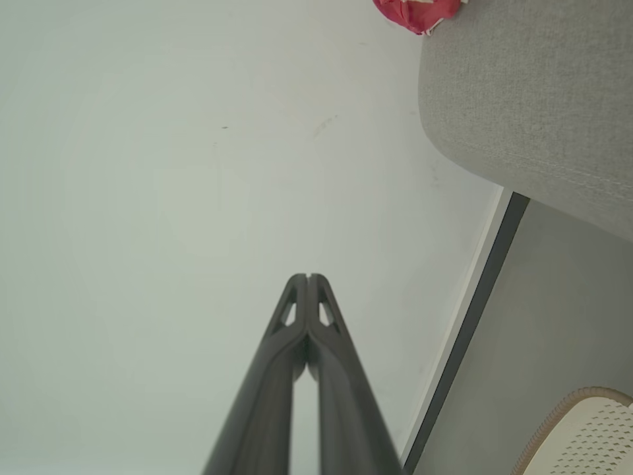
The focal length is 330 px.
| estimated depth of point 114,170 | 0.47 m |
| estimated depth of point 219,328 | 0.60 m |
| estimated depth of point 215,200 | 0.49 m |
| estimated depth of point 159,211 | 0.50 m |
| estimated depth of point 283,237 | 0.54 m |
